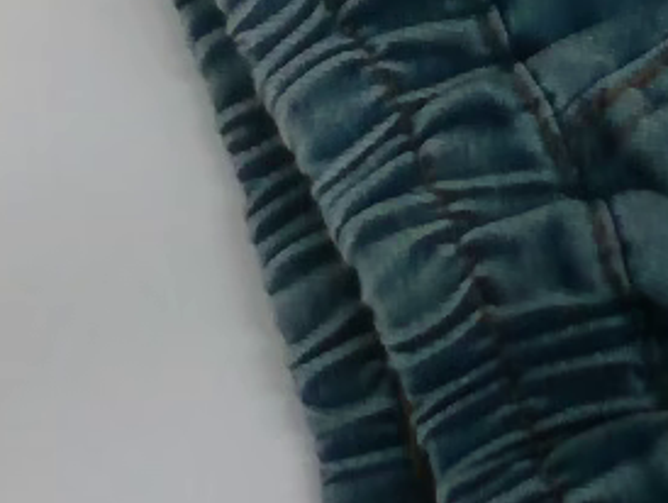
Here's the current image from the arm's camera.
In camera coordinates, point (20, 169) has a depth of 0.276 metres.
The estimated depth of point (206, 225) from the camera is 0.269 metres.
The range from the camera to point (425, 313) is 0.242 metres.
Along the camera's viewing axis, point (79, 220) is 0.272 metres out.
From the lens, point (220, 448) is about 0.261 metres away.
